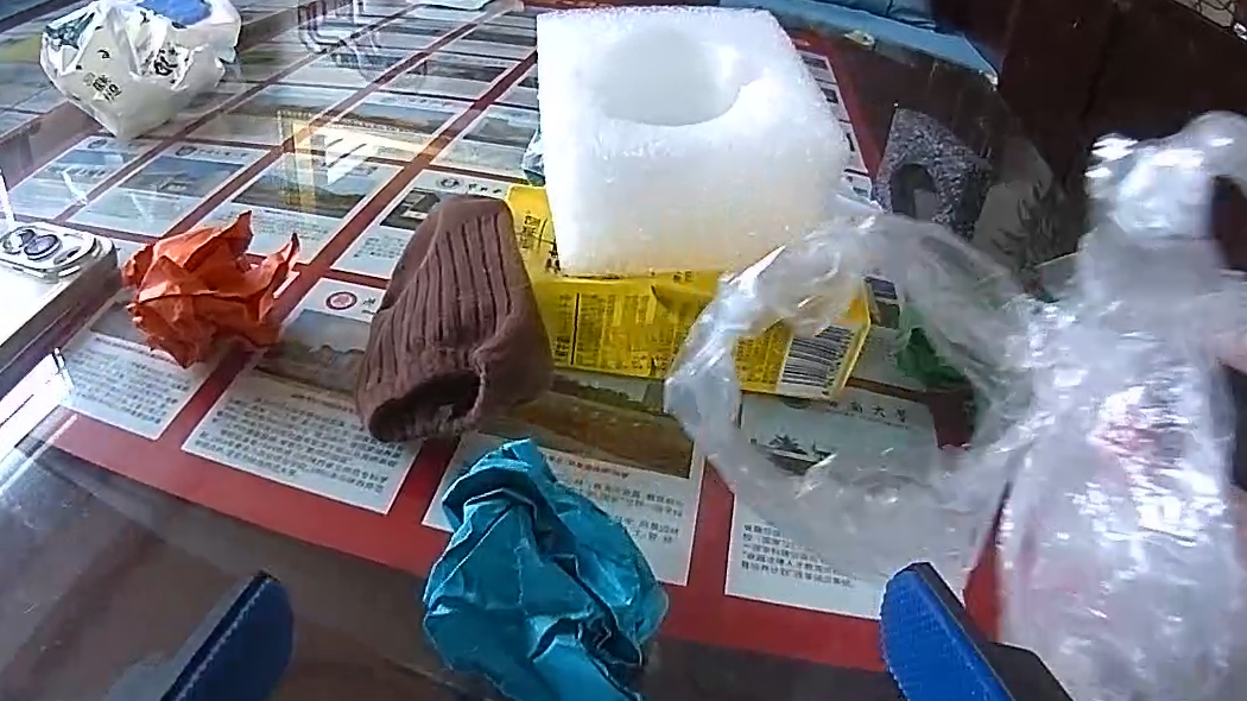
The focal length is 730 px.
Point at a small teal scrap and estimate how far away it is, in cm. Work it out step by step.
Position in the image: (540, 593)
Opposite edges: (478, 674), (619, 524)
Size in pixels = sqrt((619 - 478)^2 + (674 - 524)^2) = 206 px
True size: about 4.3 cm
Depth = focal length * true size / size in pixels = 730 * 4.3 / 206 = 15.2 cm
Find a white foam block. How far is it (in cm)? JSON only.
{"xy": [692, 143], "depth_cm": 18.5}
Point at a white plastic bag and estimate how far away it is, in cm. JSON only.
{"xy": [1175, 598], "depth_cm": 7.3}
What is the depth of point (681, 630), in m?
0.171
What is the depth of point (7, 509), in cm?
16.6
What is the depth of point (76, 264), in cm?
23.8
